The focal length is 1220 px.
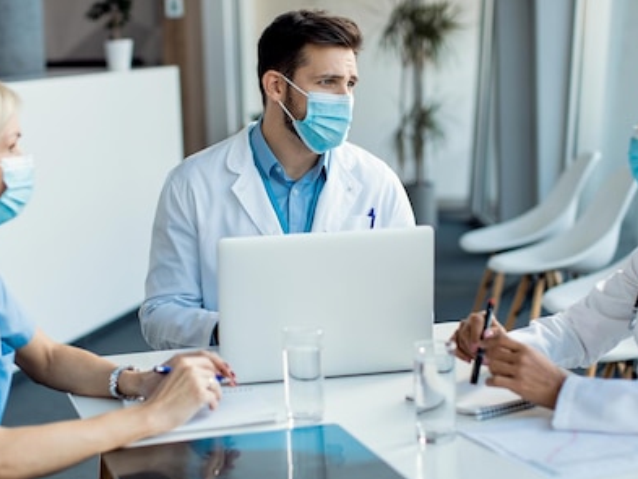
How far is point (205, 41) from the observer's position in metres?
8.62

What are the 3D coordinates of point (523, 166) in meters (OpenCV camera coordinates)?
(1.30, -0.47, 7.75)

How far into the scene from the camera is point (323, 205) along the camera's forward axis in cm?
300

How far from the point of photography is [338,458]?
1867mm

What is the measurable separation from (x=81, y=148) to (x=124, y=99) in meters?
0.58

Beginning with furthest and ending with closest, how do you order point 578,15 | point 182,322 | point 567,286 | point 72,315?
point 578,15 → point 72,315 → point 567,286 → point 182,322

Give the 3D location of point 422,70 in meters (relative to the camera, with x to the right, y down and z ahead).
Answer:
(0.77, -1.25, 9.00)

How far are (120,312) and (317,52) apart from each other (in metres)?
3.41

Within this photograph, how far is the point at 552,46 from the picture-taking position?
278 inches

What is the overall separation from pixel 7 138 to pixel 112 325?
4.18 metres

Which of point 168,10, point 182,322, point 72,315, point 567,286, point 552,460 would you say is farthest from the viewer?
point 168,10

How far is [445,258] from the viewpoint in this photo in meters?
7.70

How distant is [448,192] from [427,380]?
747 centimetres

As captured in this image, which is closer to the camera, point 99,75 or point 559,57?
point 99,75

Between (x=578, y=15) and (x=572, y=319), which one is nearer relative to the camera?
(x=572, y=319)

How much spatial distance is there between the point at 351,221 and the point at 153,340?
1.88 ft

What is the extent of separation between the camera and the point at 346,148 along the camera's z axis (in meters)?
3.15

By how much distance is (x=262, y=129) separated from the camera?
10.1ft

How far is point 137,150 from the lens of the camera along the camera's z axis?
250 inches

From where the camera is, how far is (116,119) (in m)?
6.05

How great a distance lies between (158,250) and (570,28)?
454 cm

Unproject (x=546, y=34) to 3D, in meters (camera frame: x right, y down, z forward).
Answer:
(1.32, -1.18, 7.06)

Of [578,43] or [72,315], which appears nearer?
[72,315]
